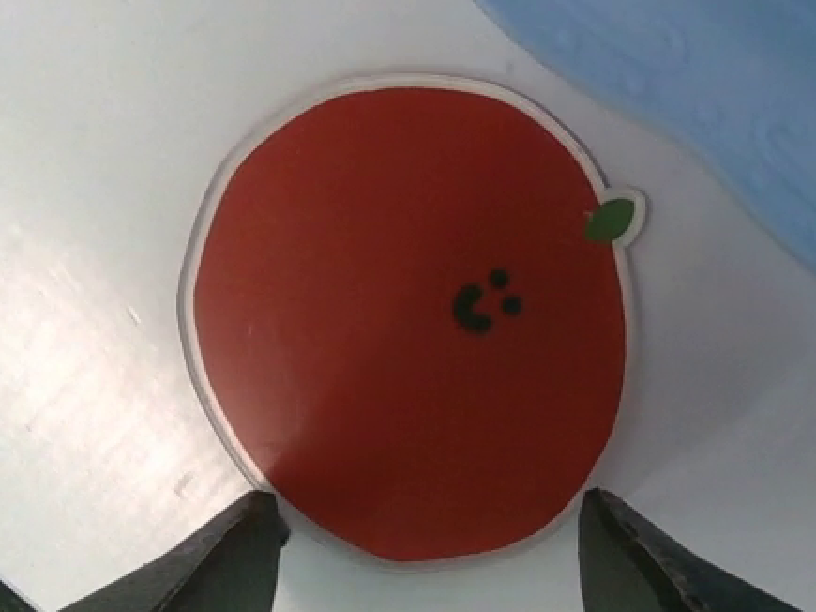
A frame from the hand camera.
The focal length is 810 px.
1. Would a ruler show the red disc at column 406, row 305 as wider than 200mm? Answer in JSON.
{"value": false}
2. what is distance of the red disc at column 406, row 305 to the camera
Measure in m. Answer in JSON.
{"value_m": 0.144}
